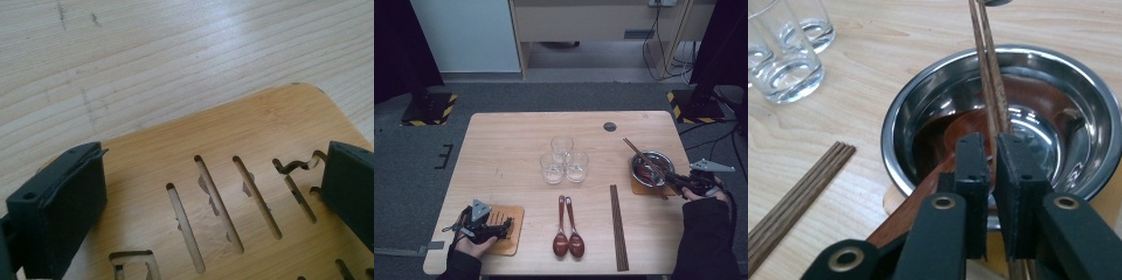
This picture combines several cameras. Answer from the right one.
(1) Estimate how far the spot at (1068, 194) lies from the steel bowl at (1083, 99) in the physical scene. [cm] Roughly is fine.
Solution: Somewhere around 12 cm.
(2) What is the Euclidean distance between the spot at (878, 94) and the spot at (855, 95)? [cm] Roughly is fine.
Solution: Just about 2 cm.
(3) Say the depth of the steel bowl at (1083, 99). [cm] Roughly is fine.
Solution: Depth: 17 cm.
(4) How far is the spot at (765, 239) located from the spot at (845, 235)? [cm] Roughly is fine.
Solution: approx 5 cm
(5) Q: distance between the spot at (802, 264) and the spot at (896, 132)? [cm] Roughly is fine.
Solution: My estimate is 10 cm.
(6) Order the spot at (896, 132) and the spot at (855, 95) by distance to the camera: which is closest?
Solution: The spot at (896, 132) is closer.
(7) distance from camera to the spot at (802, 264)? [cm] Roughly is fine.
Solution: 19 cm.
